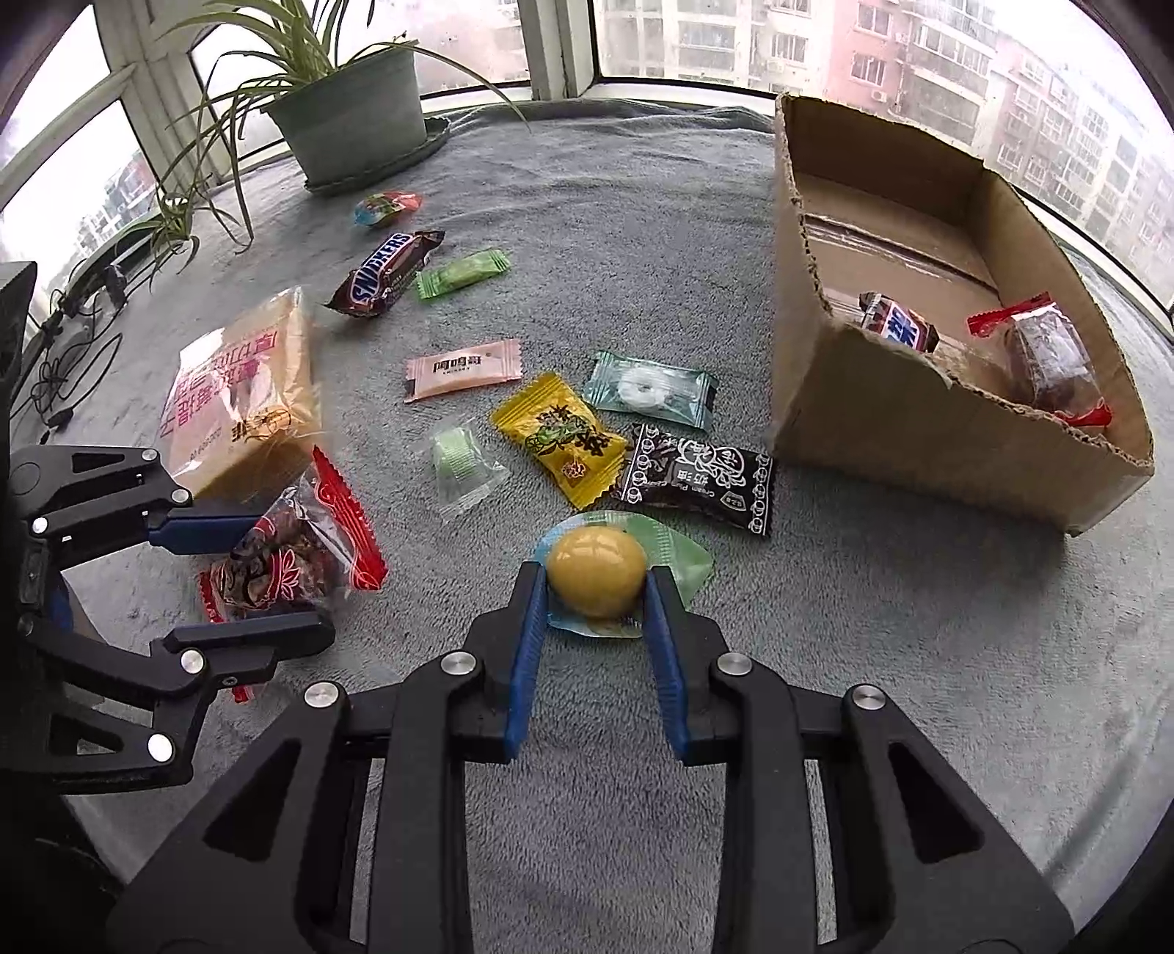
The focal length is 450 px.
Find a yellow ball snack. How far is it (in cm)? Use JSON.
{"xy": [596, 569], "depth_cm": 11.4}
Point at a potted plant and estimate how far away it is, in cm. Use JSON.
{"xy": [345, 125], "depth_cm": 24.9}
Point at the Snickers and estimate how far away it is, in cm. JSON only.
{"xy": [899, 323], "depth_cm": 13.3}
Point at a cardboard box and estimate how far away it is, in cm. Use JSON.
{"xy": [881, 412], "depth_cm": 10.3}
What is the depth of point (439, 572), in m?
0.135
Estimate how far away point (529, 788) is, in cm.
10.1
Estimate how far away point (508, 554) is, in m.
0.137
